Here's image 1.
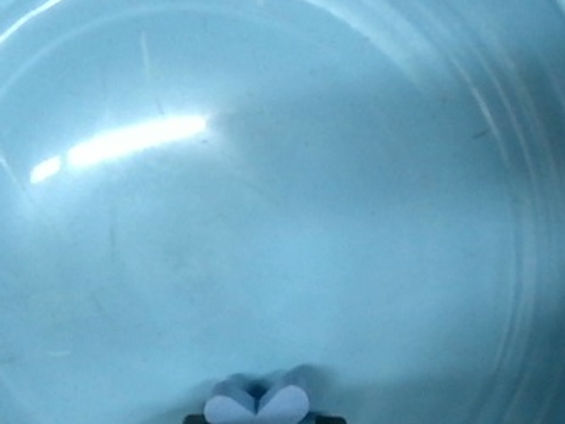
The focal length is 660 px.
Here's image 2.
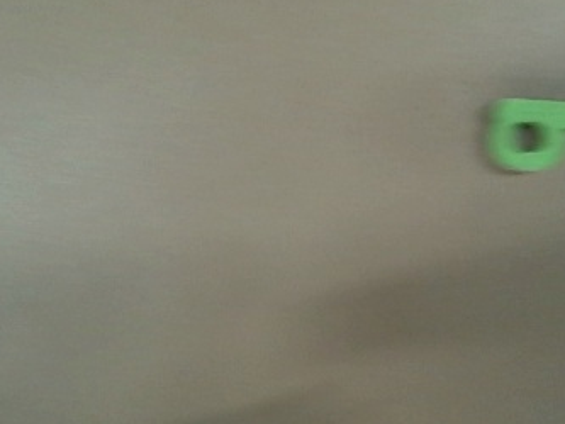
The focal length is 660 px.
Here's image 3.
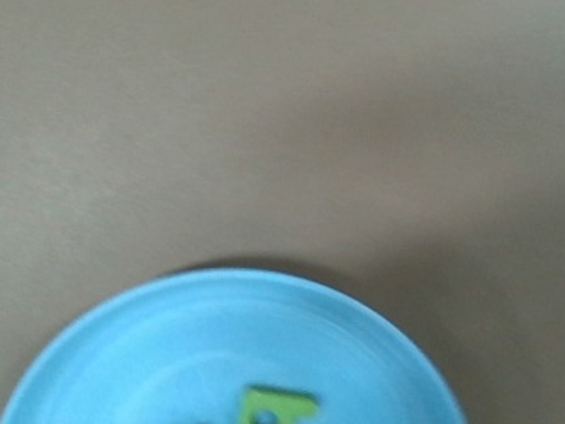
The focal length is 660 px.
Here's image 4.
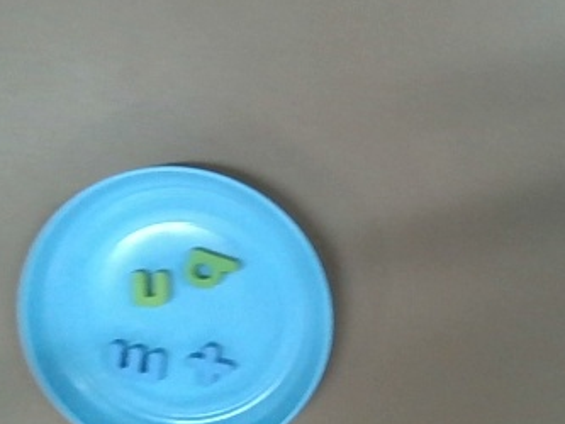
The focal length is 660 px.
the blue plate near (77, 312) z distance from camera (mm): 444
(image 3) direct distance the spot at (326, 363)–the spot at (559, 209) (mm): 120
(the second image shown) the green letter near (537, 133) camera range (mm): 221
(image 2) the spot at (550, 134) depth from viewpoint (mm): 217
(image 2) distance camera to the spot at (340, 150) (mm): 232
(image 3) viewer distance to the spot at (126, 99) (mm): 278
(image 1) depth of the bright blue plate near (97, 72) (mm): 156
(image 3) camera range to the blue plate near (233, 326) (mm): 279
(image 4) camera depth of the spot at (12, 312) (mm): 453
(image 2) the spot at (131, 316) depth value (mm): 247
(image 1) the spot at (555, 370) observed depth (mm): 140
